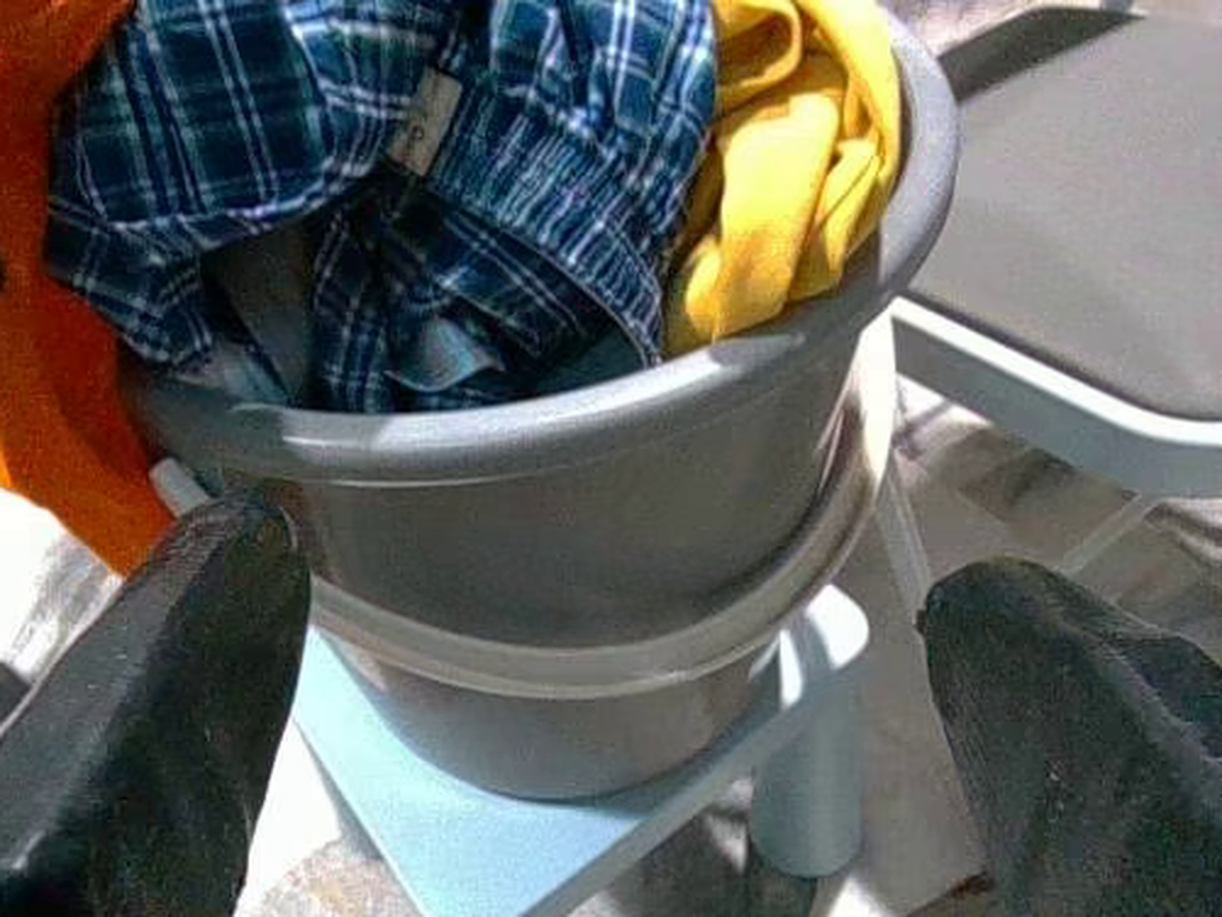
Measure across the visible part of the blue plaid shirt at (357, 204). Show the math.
Real span ≈ 16.2 cm
Edge pixels: (52, 204), (681, 204)
Span in the image = 681 − 52 = 629 px
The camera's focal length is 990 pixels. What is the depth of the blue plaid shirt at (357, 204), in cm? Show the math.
Distance = focal length × real span ÷ span in the image = 990 × 16.2 ÷ 629 = 25.5 cm
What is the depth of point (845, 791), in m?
0.666
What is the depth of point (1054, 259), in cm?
54.4
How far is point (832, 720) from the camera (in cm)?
58.5
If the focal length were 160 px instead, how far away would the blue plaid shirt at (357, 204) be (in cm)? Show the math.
Distance = focal length × real span ÷ span in the image = 160 × 16.2 ÷ 629 = 4.1 cm
